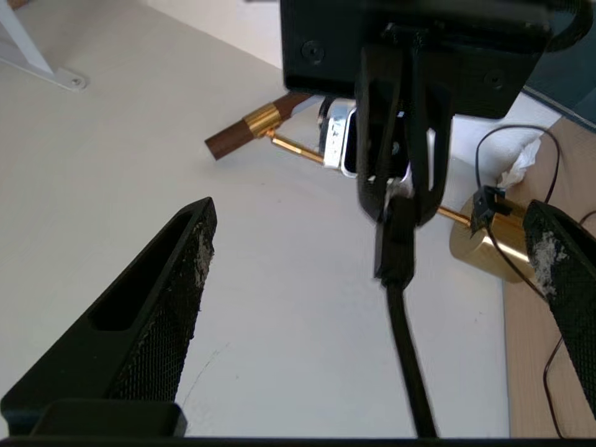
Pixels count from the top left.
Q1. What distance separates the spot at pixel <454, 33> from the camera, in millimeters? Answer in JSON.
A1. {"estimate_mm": 172}

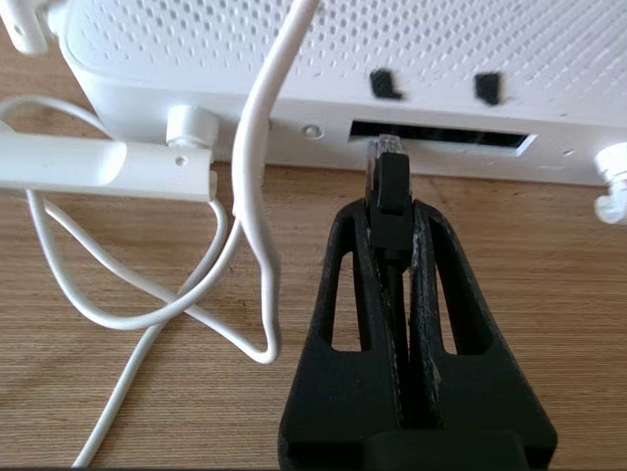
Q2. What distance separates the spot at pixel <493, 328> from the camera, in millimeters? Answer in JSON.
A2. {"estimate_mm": 84}

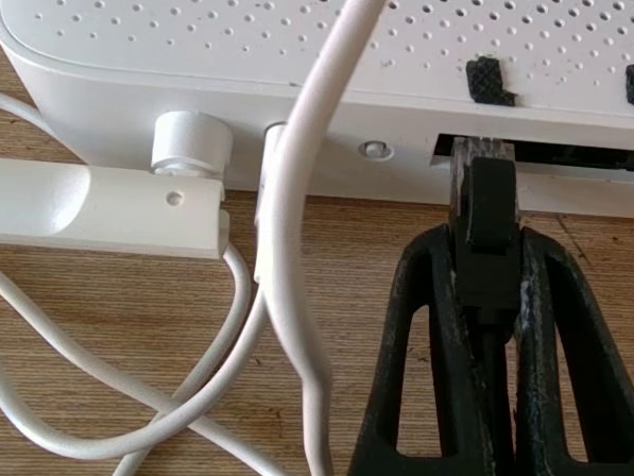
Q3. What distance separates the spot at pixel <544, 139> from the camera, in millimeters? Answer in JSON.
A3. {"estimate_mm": 134}

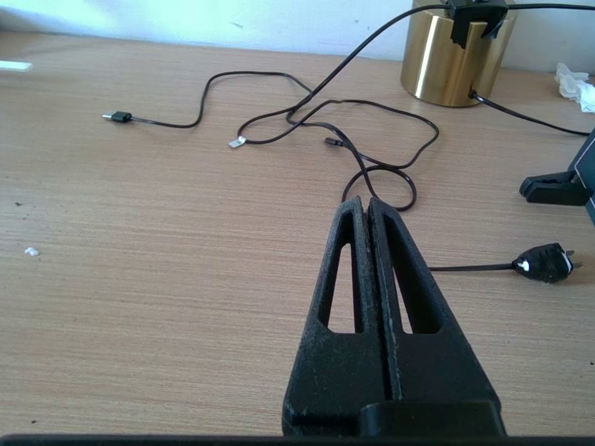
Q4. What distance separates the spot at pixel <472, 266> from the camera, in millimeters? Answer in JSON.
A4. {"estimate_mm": 319}

